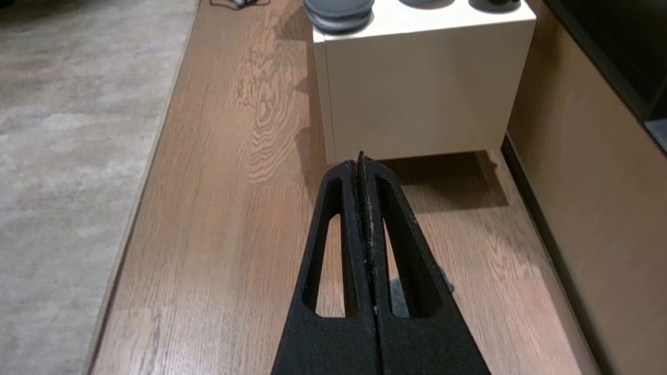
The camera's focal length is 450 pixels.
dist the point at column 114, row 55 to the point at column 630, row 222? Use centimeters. 153.9 centimeters
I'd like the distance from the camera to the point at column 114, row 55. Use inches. 59.8 inches
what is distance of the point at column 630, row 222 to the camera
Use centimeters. 65.3 centimeters
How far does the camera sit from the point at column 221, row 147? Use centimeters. 118.7 centimeters
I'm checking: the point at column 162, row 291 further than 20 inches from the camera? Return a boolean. true
